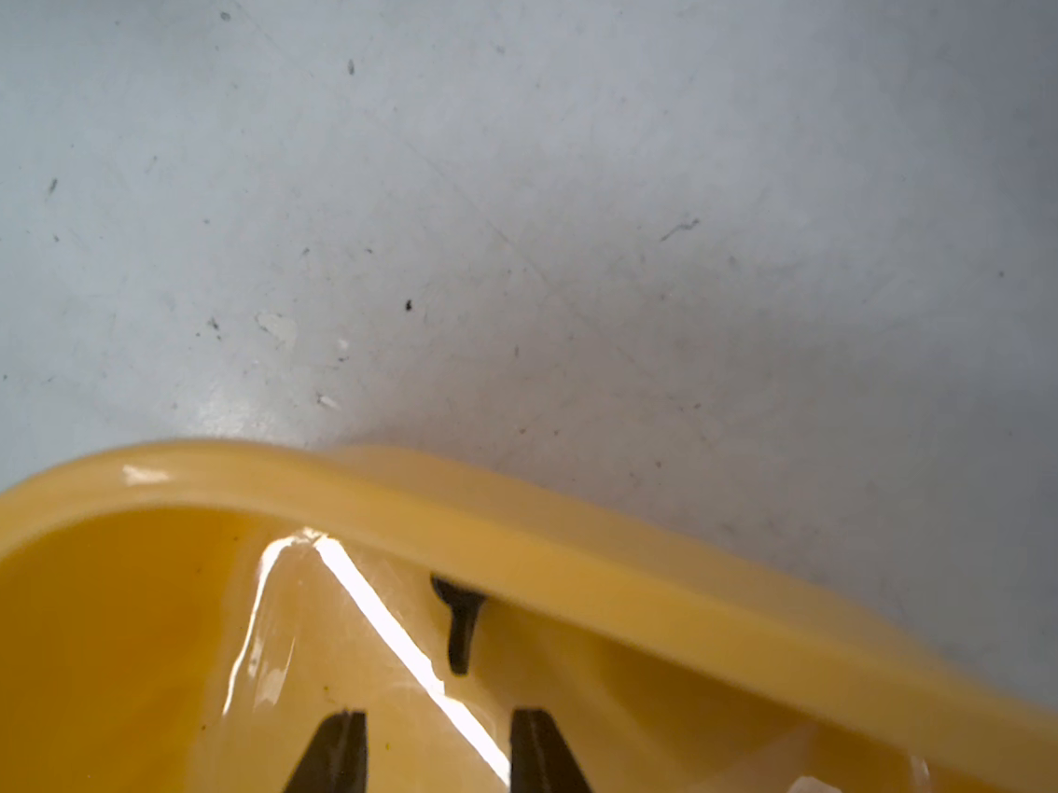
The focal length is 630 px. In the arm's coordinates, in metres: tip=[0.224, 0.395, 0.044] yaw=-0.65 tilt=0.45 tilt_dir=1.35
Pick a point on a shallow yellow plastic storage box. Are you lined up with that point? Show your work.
Shallow yellow plastic storage box: at (780, 792)
Going straight down, the gripper lands at: (472, 671)
Gap right in the image ≈ 0.055 m
Gap up in the image ≈ -0.015 m
Image right, in the arm's axes = (cos(yaw), sin(yaw)) = (cos(-0.65), sin(-0.65)) = (0.796, -0.605)
Image up, in the arm's axes = (-sin(yaw), cos(yaw)) = (0.605, 0.796)
Move = gap right × image right + gap up × image up = 0.055 × (0.796, -0.605) + (-0.015) × (0.605, 0.796) = (0.035, -0.045) m
Goal = tip + move = (0.224, 0.395) + (0.035, -0.045) = (0.259, 0.350) m
Length of the move = √(0.035² + (-0.045)²) = 0.057 m
Lined up (within 0.02 m)? 0.057 ≥ 0.02, so no
